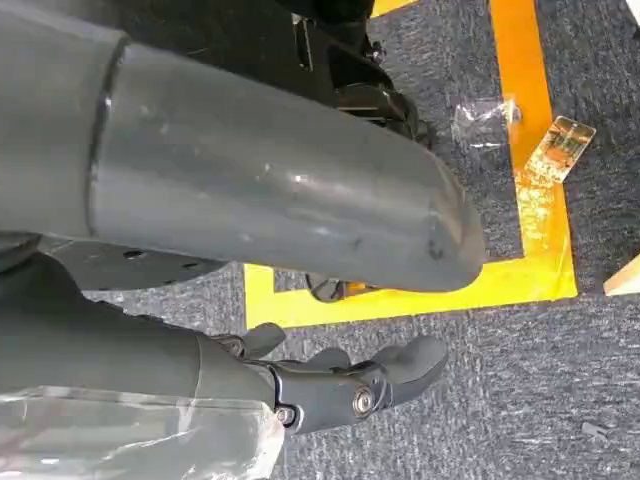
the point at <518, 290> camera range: 56.2 centimeters.
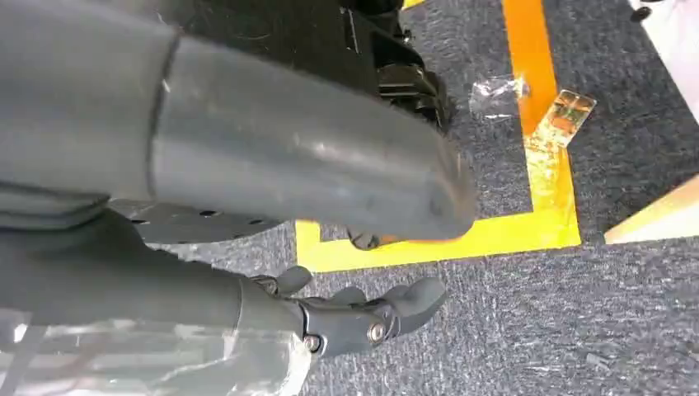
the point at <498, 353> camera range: 54.3 centimeters.
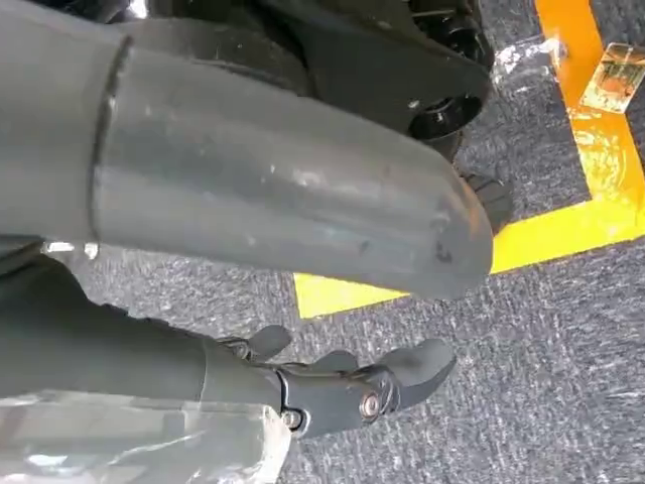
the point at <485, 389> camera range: 55.6 centimeters.
